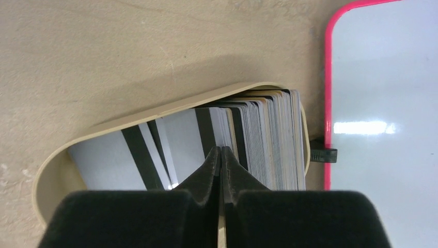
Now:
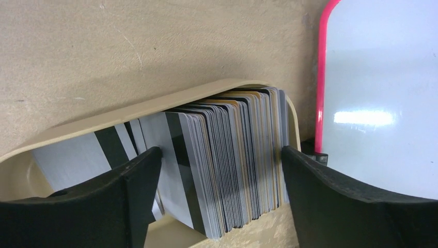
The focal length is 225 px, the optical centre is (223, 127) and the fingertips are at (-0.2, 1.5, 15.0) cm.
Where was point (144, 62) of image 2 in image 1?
[175, 68]
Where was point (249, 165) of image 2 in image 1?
[275, 156]
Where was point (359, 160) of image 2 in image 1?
[366, 155]
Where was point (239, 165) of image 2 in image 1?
[267, 156]
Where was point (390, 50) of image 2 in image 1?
[388, 57]
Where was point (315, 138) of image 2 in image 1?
[325, 135]
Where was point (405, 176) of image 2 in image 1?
[408, 169]
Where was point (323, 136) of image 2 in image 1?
[332, 134]
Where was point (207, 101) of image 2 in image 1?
[233, 98]
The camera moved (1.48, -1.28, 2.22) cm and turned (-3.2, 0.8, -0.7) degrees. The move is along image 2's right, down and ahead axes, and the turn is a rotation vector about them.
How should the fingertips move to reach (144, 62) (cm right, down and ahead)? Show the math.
Same point in image 1: (175, 68)
Lens distortion: small
Without the rotation = (175, 68) rotated by (3.2, -0.8, 0.7) degrees = (172, 54)
Parallax in x = 172 - 144 = 28 px
Pixels from centre = 172 - 223 = -51 px
Depth = (focal length * move right - pixels from centre * move ahead) / parallax = (225 * 1.48 - (-51) * 2.22) / 28 = (333 - (-113.22)) / 28 = 446.22 / 28 = 15.9 cm
Right of the camera = (x - centre x) * depth / focal length = (144 - 223) * 15.9 / 225 = -5.6 cm
Down from the camera = (y - centre y) * depth / focal length = (62 - 127) * 15.9 / 225 = -4.6 cm
Offset = (right, down, depth) - fingertips = (-5.6, -4.6, 15.9) - (-0.2, 1.5, 15.0) = (-5.4, -6.1, 0.9) cm
Between the fingers? no
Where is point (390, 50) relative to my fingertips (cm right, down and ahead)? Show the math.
Same point in image 1: (388, 57)
Lens distortion: small
Without the rotation = (388, 57) rotated by (3.2, -0.8, 0.7) degrees = (387, 46)
Parallax in y = 46 - 50 = -4 px, too small to triangulate
Depth ~ 16.8 cm
Right of the camera ~ 12.7 cm
Down from the camera ~ -5.9 cm
Offset = (right, down, depth) - fingertips = (12.7, -5.9, 16.8) - (-0.2, 1.5, 15.0) = (12.9, -7.4, 1.8) cm
Between the fingers? no
